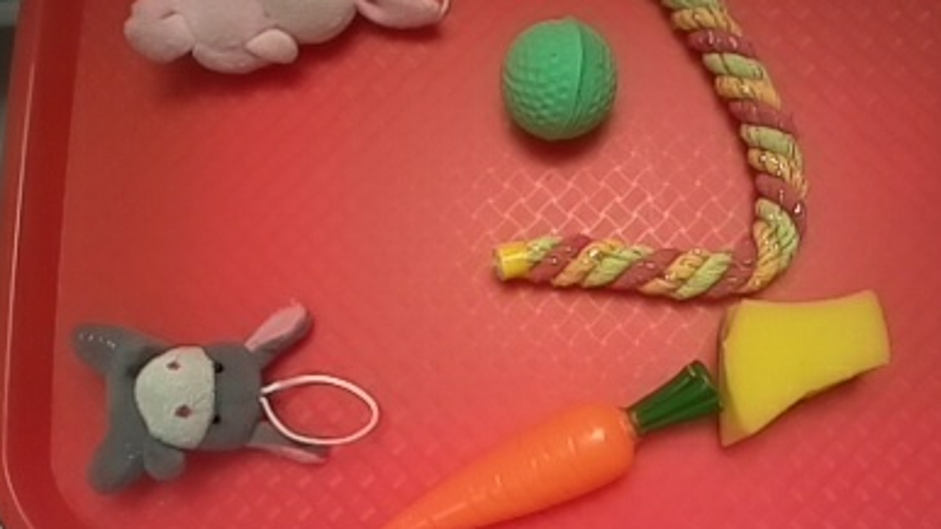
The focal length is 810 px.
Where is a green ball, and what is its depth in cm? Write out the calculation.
Location: (561, 76)
Edge pixels: (559, 18), (559, 140)
Size in pixels = 140 − 18 = 122 px
Actual size ≈ 4.2 cm
Distance from the camera = focal length × actual size ÷ size in pixels = 810 × 4.2 ÷ 122 = 27.9 cm
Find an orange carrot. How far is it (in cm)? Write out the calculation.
Location: (535, 469)
Edge pixels: (529, 433), (564, 503)
Size in pixels = √((564 − 529)² + (503 − 433)²) = 78 px
Actual size ≈ 2.7 cm
Distance from the camera = focal length × actual size ÷ size in pixels = 810 × 2.7 ÷ 78 = 28.0 cm
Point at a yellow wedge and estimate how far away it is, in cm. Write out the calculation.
Location: (800, 359)
Edge pixels: (723, 381), (875, 299)
Size in pixels = √((875 − 723)² + (381 − 299)²) = 173 px
Actual size ≈ 6.0 cm
Distance from the camera = focal length × actual size ÷ size in pixels = 810 × 6.0 ÷ 173 = 28.1 cm
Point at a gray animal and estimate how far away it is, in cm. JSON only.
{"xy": [174, 401], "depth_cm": 26.2}
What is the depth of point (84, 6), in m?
0.318
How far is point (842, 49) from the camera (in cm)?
30.7
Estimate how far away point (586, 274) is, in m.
0.292
